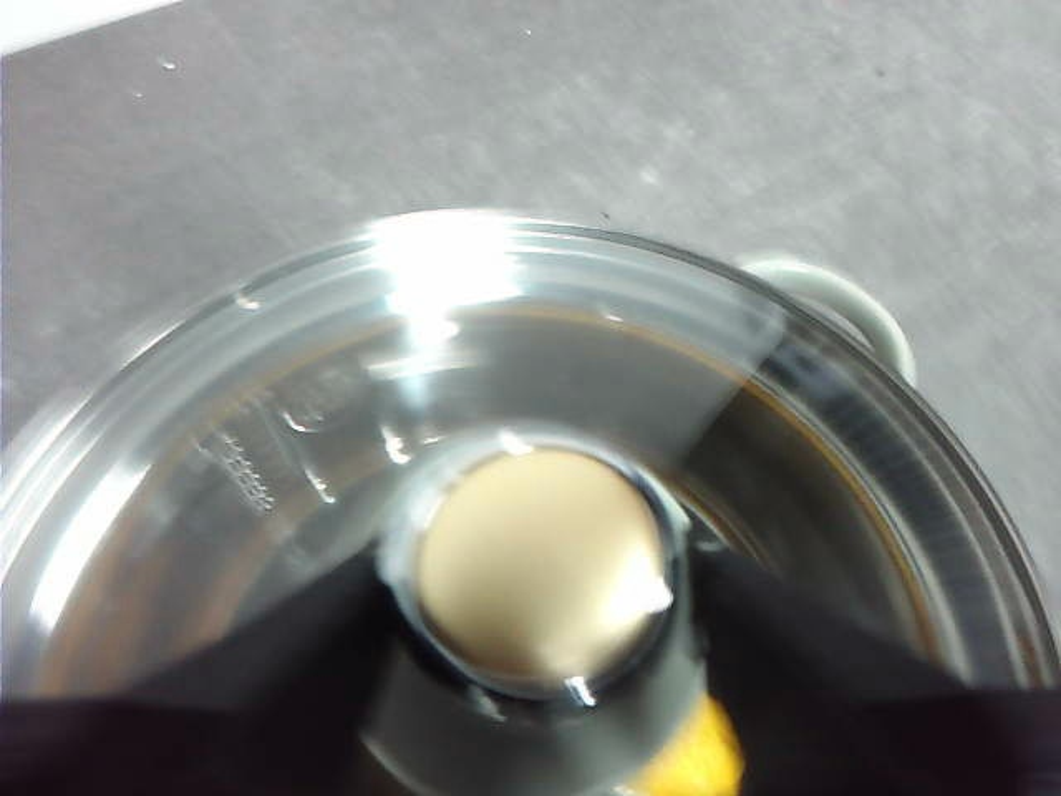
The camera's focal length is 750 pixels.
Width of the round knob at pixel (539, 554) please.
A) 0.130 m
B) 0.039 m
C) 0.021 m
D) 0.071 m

B

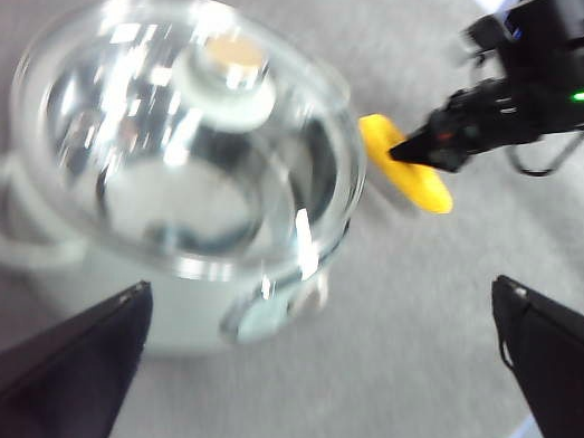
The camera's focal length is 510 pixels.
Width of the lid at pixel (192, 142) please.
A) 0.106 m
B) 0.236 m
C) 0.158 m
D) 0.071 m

B

